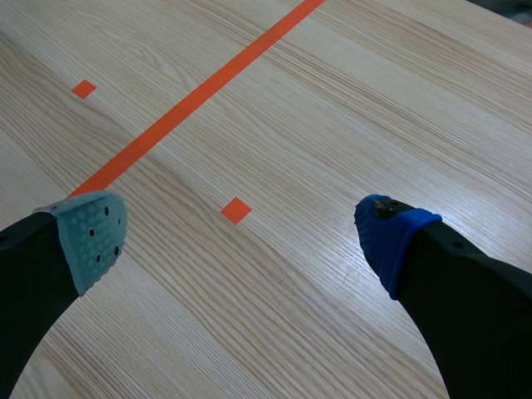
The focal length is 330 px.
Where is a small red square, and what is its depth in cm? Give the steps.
Location: (235, 211)
Endpoints: (227, 219), (243, 203)
Size in the image = sqrt((243 - 227)^2 + (219 - 203)^2) = 23 px
Real size: about 2.0 cm
Depth = focal length * real size / size in the image = 330 * 2.0 / 23 = 28.7 cm
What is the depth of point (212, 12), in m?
0.401
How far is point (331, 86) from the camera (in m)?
0.350
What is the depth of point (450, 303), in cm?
7.8
